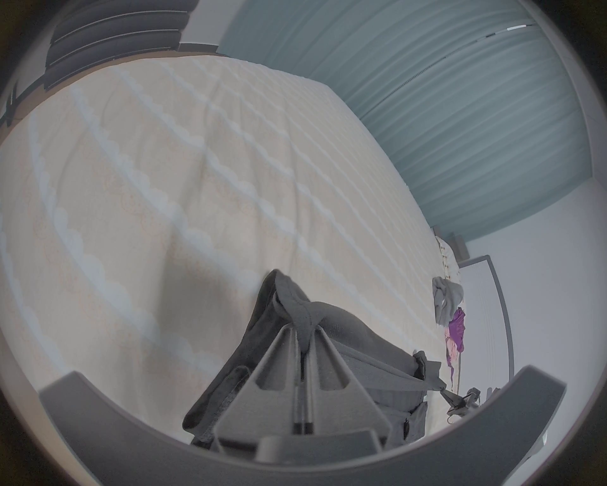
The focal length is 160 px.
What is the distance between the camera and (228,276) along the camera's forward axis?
0.434ft

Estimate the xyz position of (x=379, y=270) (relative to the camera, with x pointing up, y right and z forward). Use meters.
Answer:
(-0.053, 0.151, 0.303)

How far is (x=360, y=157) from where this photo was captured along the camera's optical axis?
0.494m

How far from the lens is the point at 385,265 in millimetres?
330

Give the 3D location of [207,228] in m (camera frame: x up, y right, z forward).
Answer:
(0.013, -0.084, 0.133)

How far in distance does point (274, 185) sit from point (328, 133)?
0.313 m

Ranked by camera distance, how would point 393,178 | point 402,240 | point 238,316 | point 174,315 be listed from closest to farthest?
point 174,315
point 238,316
point 402,240
point 393,178

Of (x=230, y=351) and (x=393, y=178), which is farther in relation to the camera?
(x=393, y=178)

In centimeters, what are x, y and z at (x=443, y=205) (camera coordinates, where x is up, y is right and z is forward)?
(36.6, 135.5, 126.3)

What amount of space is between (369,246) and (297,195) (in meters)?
0.177

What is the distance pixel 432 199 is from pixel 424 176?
0.249m

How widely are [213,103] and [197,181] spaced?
0.524 feet

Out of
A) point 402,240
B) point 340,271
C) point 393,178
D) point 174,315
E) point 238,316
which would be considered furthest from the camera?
point 393,178

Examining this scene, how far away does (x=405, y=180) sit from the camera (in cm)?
128.1

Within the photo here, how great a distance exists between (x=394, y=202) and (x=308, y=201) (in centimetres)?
48.0

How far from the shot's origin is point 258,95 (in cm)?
26.0

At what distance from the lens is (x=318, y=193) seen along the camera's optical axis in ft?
0.840

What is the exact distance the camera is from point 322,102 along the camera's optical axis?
518 mm

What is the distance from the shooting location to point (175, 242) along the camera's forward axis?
4.36 inches

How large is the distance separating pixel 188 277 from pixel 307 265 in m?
0.125

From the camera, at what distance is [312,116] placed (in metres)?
0.377

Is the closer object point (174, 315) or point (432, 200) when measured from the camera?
point (174, 315)

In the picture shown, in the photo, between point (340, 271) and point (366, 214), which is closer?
point (340, 271)
